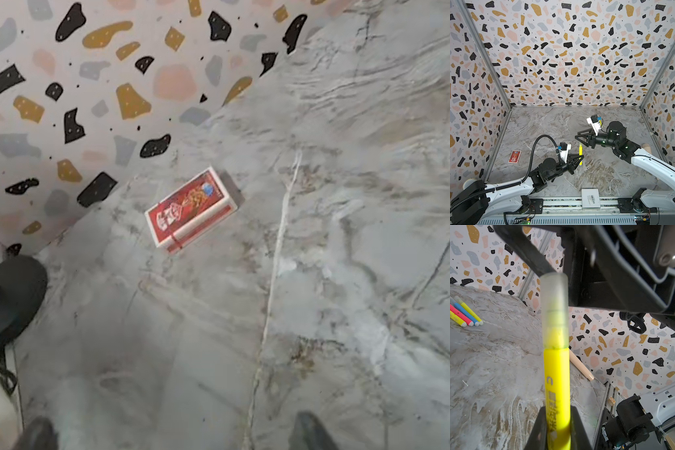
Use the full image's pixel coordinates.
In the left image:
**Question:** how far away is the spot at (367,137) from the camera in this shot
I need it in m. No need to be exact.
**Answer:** approx. 0.54 metres

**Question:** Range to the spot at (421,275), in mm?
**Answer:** approx. 436 millimetres

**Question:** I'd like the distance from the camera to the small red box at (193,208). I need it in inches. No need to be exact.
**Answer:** approx. 22 inches

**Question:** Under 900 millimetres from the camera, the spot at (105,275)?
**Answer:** yep

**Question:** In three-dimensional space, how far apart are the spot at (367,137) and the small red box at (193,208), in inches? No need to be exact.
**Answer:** approx. 7 inches

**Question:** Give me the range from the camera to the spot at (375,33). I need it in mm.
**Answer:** approx. 632 millimetres

